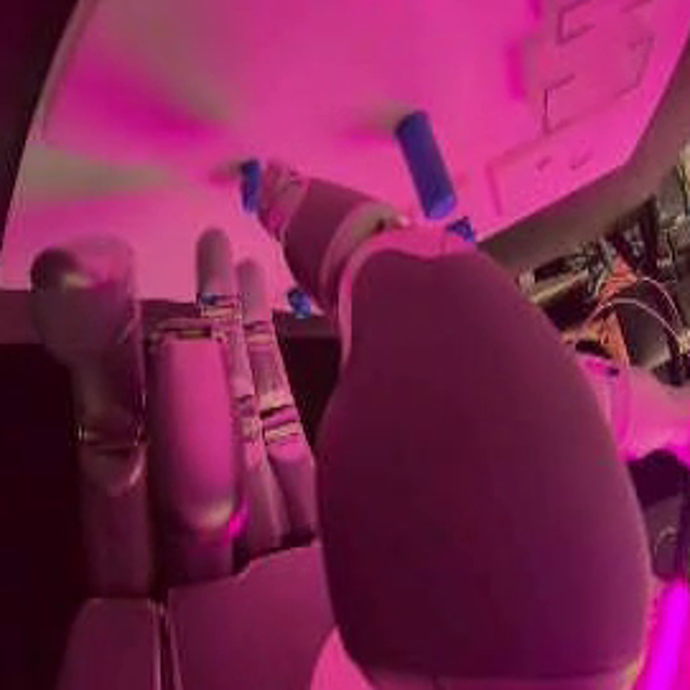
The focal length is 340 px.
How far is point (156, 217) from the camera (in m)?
0.146
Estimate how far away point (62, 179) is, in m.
0.097
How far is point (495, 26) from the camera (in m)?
0.110
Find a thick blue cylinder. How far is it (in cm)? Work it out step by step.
Pixel: (416, 138)
Edges: (407, 115), (444, 215)
Size in the image = sqrt((444 - 407)^2 + (215 - 115)^2) = 107 px
True size: about 4.1 cm
Distance = focal length * true size / size in the image = 340 * 4.1 / 107 = 13.0 cm
